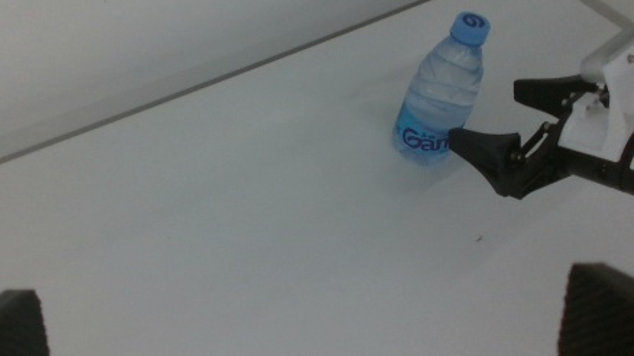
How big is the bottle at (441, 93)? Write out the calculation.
Physical span ≈ 15.7 cm
Endpoints: (409, 159), (481, 15)
Apparent span = √((481 − 409)² + (159 − 15)²) = 161 px
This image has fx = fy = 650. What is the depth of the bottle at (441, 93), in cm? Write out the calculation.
Depth = focal length × physical span / apparent span = 650 × 15.7 / 161 = 63.4 cm
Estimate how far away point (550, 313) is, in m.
0.581
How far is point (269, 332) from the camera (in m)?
0.537
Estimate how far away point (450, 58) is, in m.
0.609
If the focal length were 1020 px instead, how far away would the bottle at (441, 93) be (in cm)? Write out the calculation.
Depth = focal length × physical span / apparent span = 1020 × 15.7 / 161 = 99.5 cm
